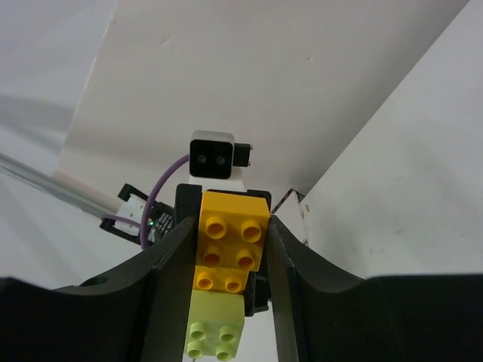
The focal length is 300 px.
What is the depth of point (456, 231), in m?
0.328
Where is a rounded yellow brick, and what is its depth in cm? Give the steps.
Location: (250, 229)
Opposite edges: (250, 219), (250, 242)
Apparent span = 242 − 219 = 23 px
Physical span ≈ 1.1 cm
Depth = focal length × physical span / apparent span = 300 × 1.1 / 23 = 14.3 cm
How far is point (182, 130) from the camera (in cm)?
69.6
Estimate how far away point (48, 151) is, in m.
0.782
